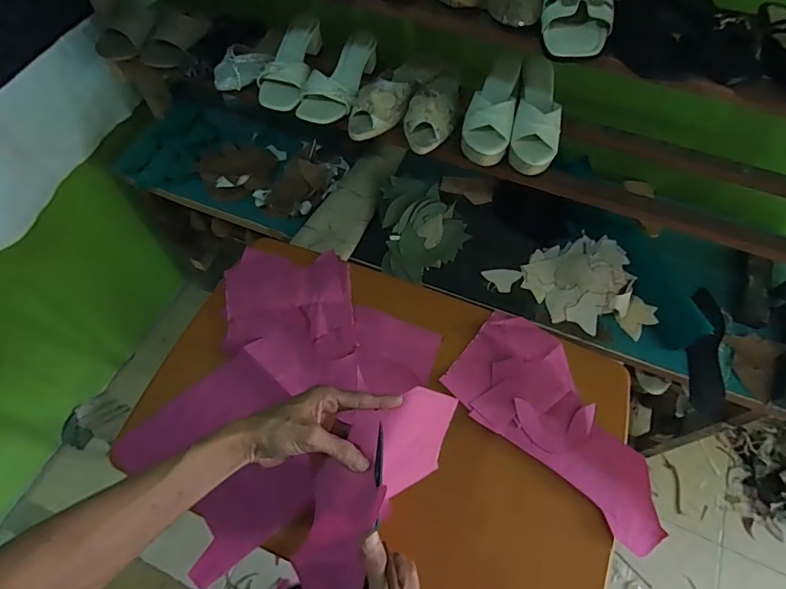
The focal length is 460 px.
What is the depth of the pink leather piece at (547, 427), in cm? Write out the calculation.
Endpoints: (455, 360), (666, 536)
Actual span ~ 44.8 cm
Apparent span = sqrt((666 - 455)**2 + (536 - 360)**2) = 275 px
Depth = focal length * actual span / apparent span = 460 * 44.8 / 275 = 74.9 cm
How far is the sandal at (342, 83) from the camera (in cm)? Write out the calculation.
Endpoints: (363, 32), (312, 123)
Actual span ~ 20.0 cm
Apparent span = sqrt((363 - 312)**2 + (123 - 32)**2) = 104 px
Depth = focal length * actual span / apparent span = 460 * 20.0 / 104 = 88.5 cm
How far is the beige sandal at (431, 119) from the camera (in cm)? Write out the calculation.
Endpoints: (447, 75), (417, 154)
Actual span ~ 15.5 cm
Apparent span = sqrt((447 - 417)**2 + (154 - 75)**2) = 85 px
Depth = focal length * actual span / apparent span = 460 * 15.5 / 85 = 83.9 cm
